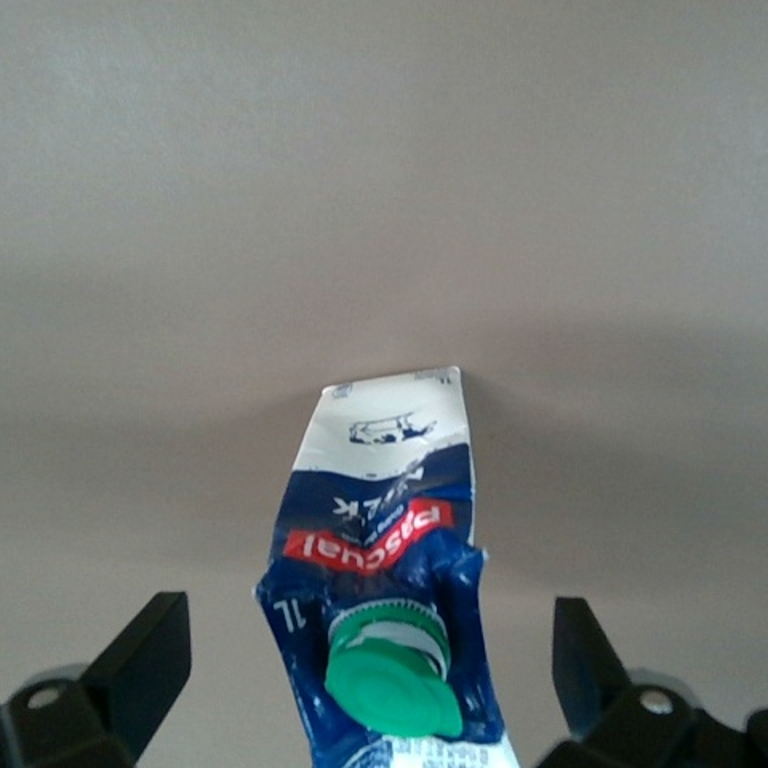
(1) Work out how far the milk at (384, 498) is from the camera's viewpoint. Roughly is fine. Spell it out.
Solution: twenty-one centimetres
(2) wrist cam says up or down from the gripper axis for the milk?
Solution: up
